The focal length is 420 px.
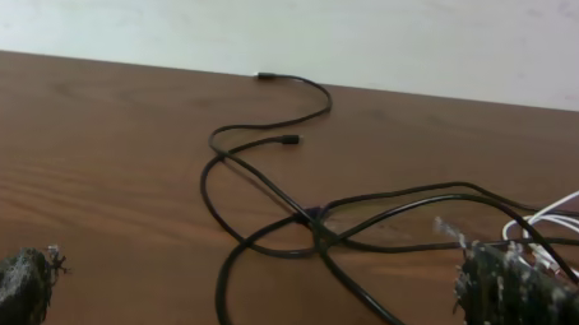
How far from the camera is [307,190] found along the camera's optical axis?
39.9 centimetres

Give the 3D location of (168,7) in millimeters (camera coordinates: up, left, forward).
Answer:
(221, 172, 561)

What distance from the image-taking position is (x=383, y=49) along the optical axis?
1.925 ft

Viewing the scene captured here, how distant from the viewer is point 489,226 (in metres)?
0.389

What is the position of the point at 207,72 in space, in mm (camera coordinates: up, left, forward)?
(135, 124, 604)

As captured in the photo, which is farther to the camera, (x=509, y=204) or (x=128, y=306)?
(x=509, y=204)

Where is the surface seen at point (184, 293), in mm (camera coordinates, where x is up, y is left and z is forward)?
(-92, 74, 287)

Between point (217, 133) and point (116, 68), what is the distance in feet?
0.781

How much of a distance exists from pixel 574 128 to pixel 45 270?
647 millimetres

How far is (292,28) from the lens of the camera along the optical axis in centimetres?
57.3

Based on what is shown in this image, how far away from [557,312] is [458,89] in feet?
1.954

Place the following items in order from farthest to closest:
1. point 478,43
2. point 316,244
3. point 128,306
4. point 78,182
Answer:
point 478,43
point 78,182
point 316,244
point 128,306

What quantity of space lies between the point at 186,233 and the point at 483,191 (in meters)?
0.290

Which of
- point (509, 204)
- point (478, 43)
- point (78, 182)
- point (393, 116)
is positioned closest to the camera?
point (78, 182)

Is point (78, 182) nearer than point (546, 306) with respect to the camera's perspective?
No

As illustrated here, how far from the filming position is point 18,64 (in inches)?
22.07

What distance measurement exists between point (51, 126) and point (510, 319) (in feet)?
1.551

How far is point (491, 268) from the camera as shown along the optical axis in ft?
0.291

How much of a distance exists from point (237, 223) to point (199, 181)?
0.217ft

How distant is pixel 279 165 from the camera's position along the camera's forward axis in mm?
427

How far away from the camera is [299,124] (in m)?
0.503

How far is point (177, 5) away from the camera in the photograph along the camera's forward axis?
560 mm
